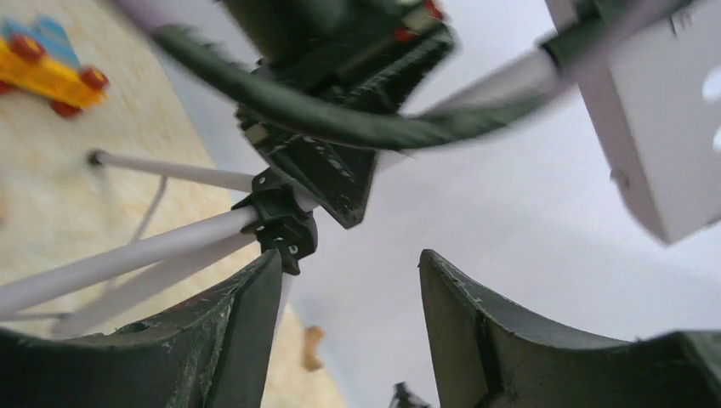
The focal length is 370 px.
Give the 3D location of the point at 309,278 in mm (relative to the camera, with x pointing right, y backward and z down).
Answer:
(-96, -693, 135)

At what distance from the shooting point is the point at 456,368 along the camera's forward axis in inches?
3.77

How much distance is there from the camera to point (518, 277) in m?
0.628

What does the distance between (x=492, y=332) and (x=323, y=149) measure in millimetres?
127

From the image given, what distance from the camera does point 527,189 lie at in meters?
0.607

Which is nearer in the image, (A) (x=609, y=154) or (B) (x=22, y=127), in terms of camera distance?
(A) (x=609, y=154)

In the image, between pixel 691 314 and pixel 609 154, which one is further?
pixel 691 314

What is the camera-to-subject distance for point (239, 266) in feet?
1.903

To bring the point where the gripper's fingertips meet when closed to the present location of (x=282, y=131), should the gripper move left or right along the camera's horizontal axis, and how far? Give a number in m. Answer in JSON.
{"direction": "left", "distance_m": 0.030}

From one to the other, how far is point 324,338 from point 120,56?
0.586 meters

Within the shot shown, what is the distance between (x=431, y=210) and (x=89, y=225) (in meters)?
0.482

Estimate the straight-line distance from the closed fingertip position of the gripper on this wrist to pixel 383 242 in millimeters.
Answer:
518

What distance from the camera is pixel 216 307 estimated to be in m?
0.087

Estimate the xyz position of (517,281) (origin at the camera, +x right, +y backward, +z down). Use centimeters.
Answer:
(26.9, -62.9, 12.9)

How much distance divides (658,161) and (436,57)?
8.58 inches

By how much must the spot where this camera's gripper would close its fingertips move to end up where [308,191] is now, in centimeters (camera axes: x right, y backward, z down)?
(-2.4, -4.6, -2.8)

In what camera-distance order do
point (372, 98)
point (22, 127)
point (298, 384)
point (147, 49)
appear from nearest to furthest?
point (372, 98) < point (22, 127) < point (298, 384) < point (147, 49)

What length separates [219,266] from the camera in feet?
1.764

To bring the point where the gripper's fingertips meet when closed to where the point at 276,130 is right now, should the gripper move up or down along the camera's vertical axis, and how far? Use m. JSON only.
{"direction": "up", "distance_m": 0.053}

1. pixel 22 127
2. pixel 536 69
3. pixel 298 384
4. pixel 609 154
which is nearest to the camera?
pixel 536 69

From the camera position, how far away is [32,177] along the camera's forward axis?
34.9 cm

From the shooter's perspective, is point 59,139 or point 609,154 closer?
point 609,154

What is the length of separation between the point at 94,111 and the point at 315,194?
42.2 centimetres

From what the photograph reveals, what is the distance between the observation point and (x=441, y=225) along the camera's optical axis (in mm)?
640

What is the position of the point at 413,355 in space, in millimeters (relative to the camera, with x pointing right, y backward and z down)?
(98, -681, 277)

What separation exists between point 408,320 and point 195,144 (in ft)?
1.612

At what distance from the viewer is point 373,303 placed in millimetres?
681
